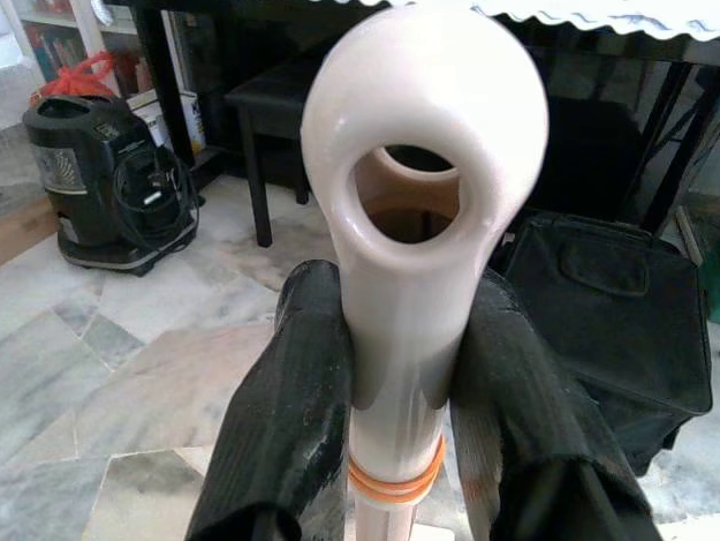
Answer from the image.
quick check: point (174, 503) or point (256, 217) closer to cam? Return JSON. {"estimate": "point (174, 503)"}
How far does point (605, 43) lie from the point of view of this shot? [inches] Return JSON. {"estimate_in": 31.4}
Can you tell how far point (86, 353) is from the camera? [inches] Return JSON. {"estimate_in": 41.3}
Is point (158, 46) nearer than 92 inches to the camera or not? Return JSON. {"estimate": true}
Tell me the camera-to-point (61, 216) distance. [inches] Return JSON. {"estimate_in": 46.8}
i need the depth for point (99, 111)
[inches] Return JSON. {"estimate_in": 43.7}
